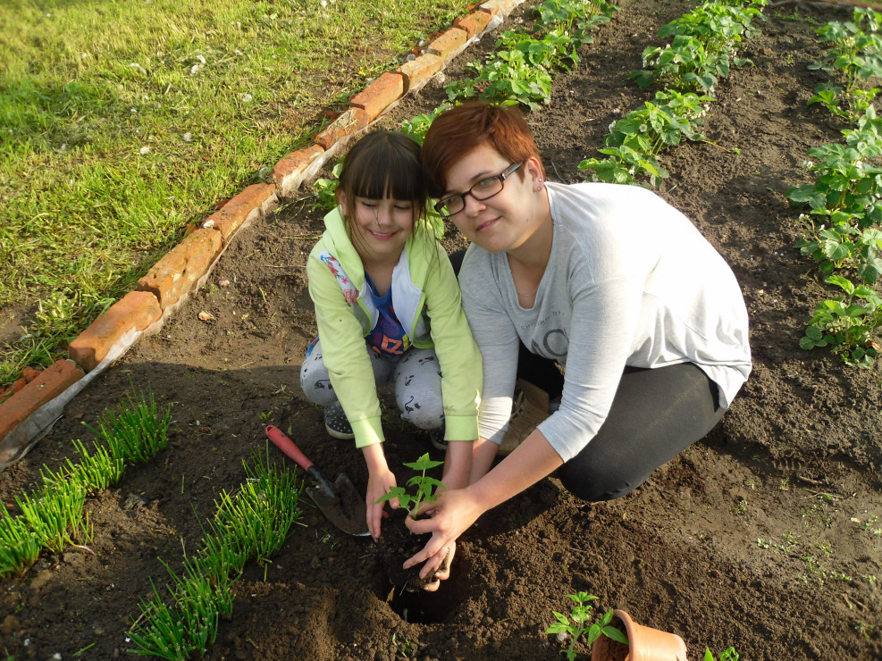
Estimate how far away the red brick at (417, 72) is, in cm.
453.9
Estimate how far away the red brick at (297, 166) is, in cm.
381.2
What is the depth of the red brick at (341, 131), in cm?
407.4
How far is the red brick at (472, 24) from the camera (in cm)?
503.9
